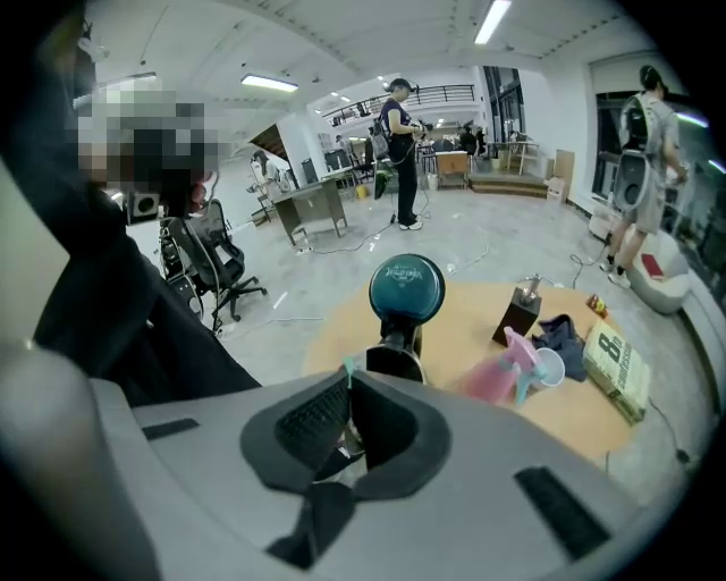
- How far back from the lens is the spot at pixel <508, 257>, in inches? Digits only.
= 46
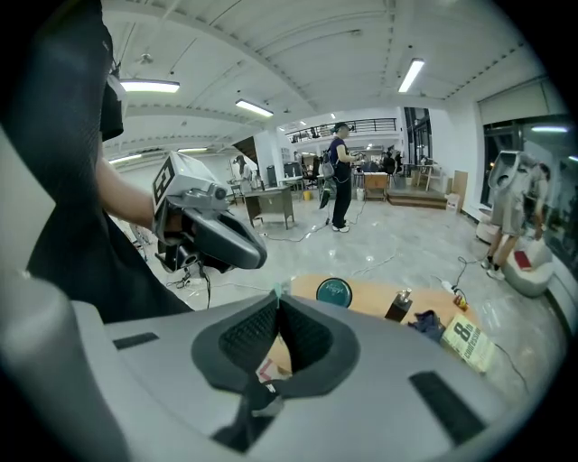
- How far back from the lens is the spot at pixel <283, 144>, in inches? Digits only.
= 167
